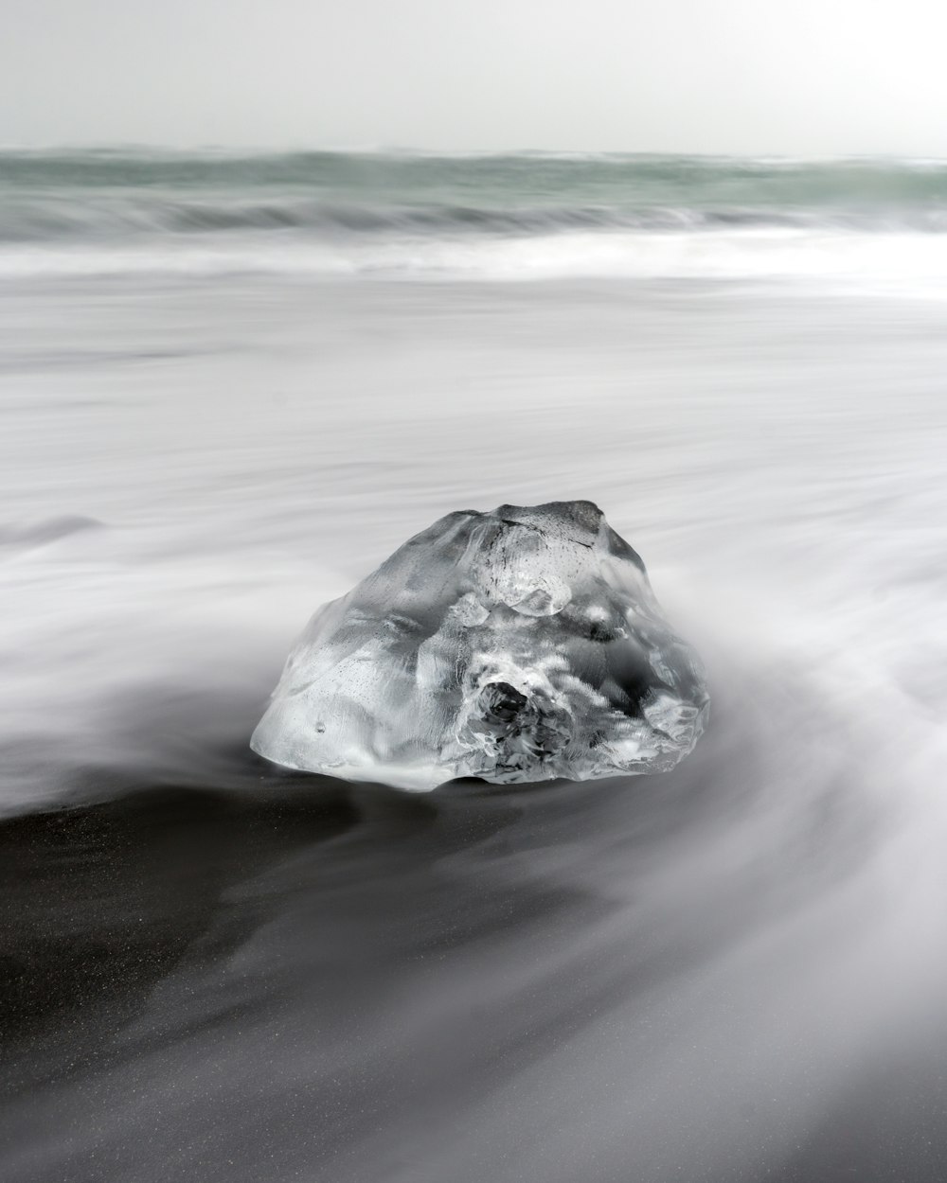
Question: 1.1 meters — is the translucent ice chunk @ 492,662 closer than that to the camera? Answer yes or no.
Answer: no

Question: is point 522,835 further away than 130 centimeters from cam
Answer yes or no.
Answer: yes

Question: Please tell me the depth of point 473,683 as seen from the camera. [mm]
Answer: The camera is 2434 millimeters from point 473,683.

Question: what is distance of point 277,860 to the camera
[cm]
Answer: Roughly 233.3 centimeters from the viewpoint.

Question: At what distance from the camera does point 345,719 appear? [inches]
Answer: The camera is 96.9 inches from point 345,719.

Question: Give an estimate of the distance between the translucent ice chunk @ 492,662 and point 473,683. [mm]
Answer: Estimated: 45 millimeters.

